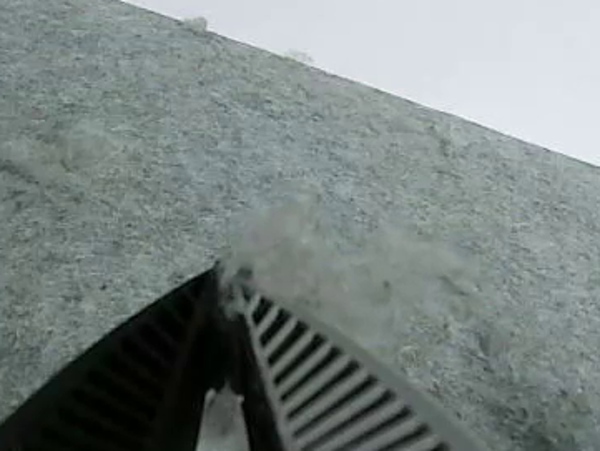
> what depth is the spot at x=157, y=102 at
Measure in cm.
34.7cm
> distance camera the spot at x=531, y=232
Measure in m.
0.380m
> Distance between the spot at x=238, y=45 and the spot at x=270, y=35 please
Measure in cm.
1.9cm
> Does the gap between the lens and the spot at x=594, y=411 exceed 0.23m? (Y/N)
Y
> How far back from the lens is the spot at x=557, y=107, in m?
0.446m
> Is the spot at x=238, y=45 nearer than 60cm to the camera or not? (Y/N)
Y
